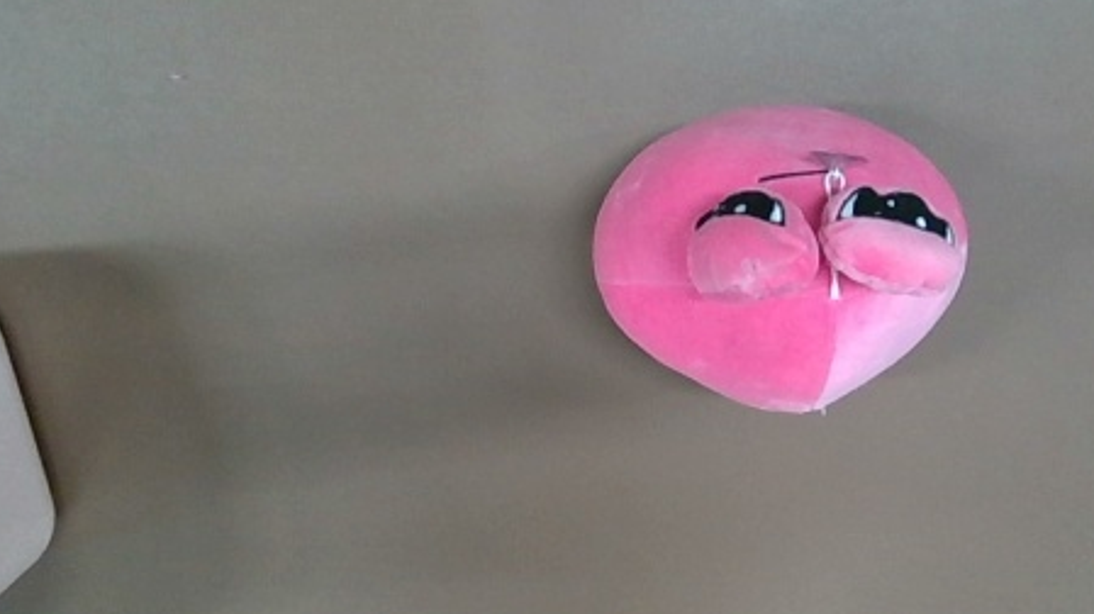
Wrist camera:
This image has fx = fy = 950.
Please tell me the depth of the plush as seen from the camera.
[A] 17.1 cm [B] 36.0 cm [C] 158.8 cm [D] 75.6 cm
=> B
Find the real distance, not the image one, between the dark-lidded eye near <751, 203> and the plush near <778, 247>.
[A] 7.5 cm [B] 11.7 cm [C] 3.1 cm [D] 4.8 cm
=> C
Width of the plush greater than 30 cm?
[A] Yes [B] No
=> B
